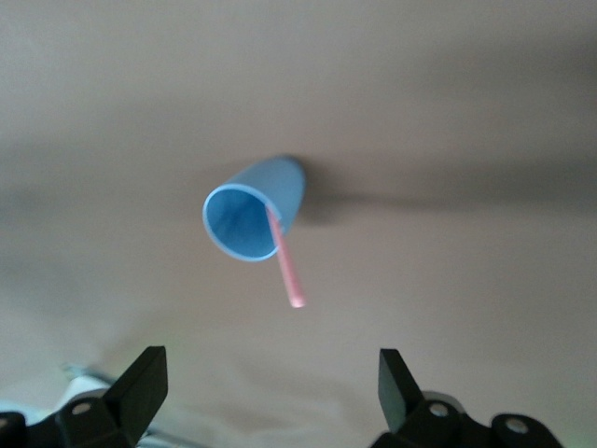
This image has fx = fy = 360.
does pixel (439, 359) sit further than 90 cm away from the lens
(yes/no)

no

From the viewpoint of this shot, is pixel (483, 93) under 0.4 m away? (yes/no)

yes

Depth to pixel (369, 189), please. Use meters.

0.384 m

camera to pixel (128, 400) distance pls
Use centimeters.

11.6 cm

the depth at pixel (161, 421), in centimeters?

85.7 cm

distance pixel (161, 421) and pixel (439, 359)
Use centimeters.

70.4 cm

